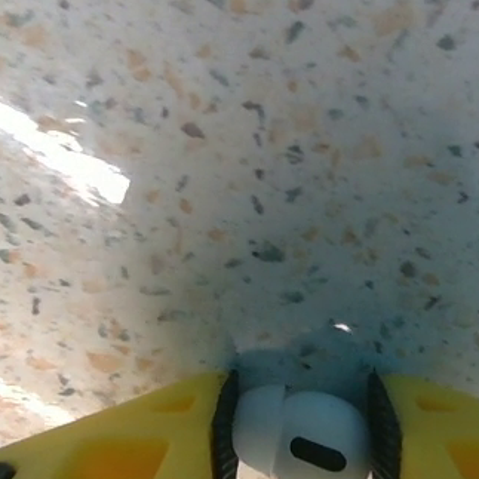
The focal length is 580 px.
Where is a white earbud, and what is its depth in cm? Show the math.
Pixel: (301, 450)
Edge pixels: (258, 469), (363, 421)
Span in the image = sqrt((363 - 258)**2 + (469 - 421)**2) = 115 px
Physical span ~ 1.7 cm
Distance = focal length * physical span / span in the image = 580 * 1.7 / 115 = 8.6 cm
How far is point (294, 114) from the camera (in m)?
0.076
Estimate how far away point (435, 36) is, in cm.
7.2
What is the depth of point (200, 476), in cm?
6.4
